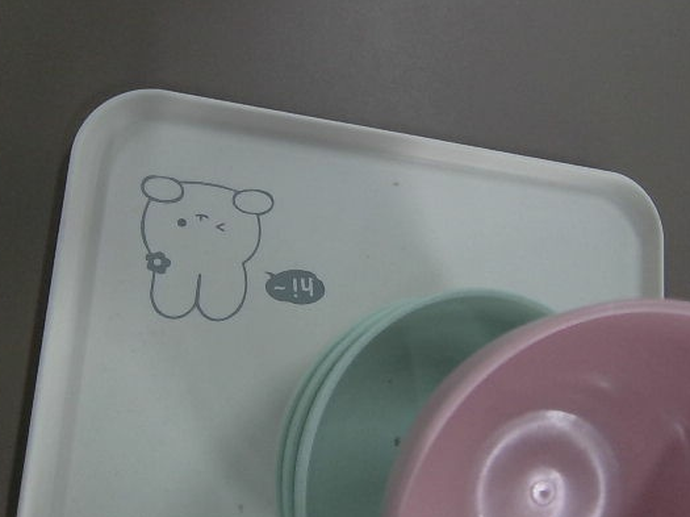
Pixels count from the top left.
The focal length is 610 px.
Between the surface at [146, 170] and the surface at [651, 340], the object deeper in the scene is the surface at [146, 170].
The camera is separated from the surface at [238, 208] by 286 mm.
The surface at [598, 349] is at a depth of 196 mm.
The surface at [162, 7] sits 285 mm from the camera.
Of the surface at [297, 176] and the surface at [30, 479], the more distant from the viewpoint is the surface at [297, 176].
